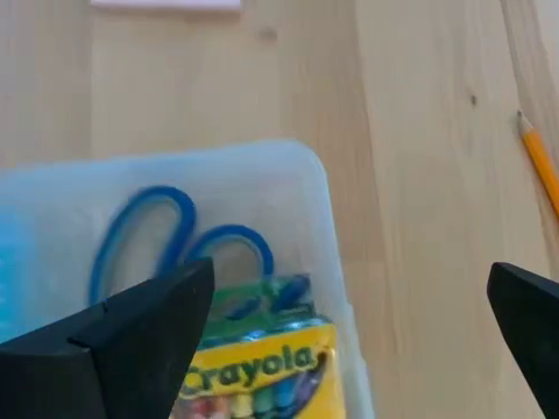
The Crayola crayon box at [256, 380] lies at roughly 13.6 centimetres from the camera.
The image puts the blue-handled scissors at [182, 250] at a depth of 17.9 centimetres.
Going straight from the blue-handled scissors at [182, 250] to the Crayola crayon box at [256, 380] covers 7.1 centimetres.
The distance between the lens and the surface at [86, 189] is 17.9 centimetres.
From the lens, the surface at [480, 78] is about 21.1 centimetres away.
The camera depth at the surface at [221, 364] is 13.6 centimetres.
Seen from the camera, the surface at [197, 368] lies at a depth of 13.6 centimetres.
